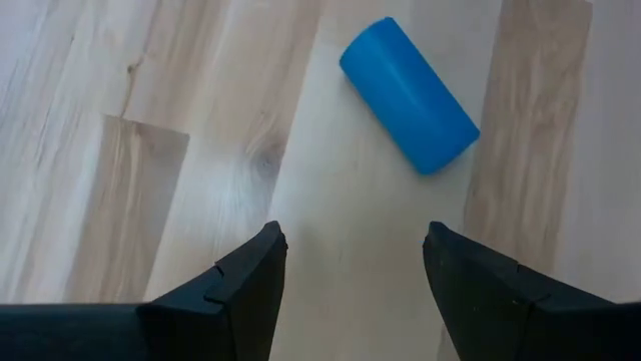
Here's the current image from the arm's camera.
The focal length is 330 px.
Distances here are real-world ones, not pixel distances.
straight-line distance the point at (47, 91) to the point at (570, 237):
0.25 meters
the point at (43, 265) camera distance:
0.14 meters
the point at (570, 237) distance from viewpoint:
0.15 meters
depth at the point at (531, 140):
0.15 meters
